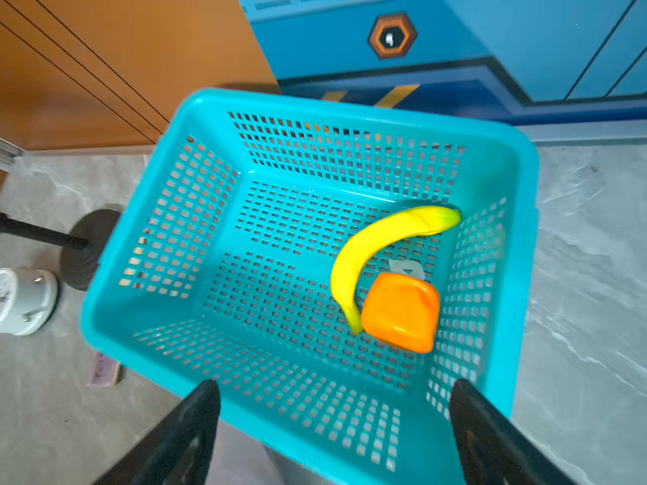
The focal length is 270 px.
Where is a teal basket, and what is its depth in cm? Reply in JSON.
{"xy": [271, 175], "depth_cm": 37.0}
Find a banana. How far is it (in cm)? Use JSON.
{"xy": [420, 221], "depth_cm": 28.2}
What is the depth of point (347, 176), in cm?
32.3
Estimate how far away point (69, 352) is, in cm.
37.3
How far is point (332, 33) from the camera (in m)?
0.27
